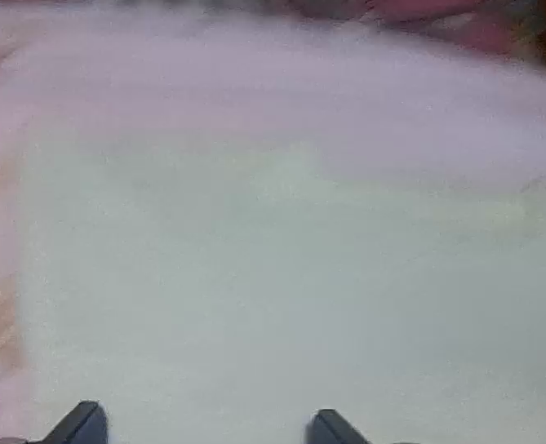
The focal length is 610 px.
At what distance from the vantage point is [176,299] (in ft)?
0.61

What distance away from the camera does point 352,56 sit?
41.2 cm

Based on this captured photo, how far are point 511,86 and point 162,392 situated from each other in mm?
408

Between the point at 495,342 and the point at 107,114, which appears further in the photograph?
the point at 107,114

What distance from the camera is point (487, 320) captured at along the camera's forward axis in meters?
0.22

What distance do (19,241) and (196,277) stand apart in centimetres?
6.1

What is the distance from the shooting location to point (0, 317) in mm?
162

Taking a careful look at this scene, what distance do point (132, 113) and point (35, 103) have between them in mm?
46

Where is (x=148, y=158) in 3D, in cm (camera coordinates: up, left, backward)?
(2.7, 5.1, -24.7)

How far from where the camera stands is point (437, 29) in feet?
4.16

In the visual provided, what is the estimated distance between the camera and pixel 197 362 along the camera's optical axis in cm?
17.0

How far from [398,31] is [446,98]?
0.94 meters

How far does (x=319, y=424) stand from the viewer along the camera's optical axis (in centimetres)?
14.2

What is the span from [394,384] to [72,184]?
13.7 centimetres

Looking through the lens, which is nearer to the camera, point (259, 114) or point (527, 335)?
point (527, 335)

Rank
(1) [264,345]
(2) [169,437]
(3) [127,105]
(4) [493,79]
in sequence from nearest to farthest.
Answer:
(2) [169,437] < (1) [264,345] < (3) [127,105] < (4) [493,79]

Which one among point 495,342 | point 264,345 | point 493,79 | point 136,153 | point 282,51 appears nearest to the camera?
point 264,345

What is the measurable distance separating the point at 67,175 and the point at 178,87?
4.02 inches

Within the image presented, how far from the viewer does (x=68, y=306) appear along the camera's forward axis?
17.3cm

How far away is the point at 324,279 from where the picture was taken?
0.21 metres

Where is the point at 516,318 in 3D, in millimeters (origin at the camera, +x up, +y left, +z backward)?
(-36, -97, -225)

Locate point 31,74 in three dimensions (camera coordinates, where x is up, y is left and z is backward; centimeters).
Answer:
(7.7, 12.1, -28.4)
